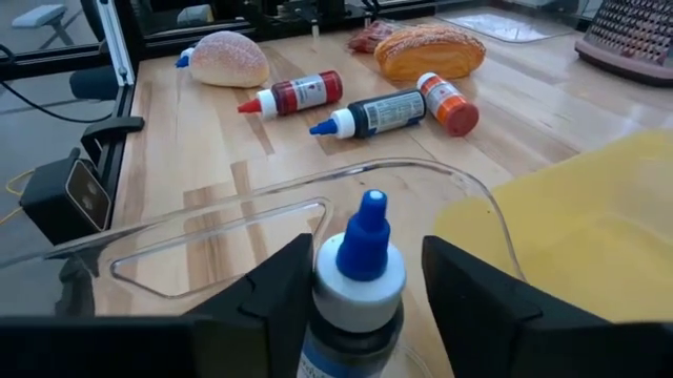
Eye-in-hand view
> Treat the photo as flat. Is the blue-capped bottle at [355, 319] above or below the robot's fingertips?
below
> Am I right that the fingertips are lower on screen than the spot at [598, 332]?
no
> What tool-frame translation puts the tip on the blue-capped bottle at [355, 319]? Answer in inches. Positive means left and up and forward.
(0.2, -0.3, -0.9)
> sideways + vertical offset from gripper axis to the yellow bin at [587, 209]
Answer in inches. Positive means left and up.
(-6.6, -1.6)
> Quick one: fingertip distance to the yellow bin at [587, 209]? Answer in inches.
8.3
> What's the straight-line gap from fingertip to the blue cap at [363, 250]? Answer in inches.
0.9
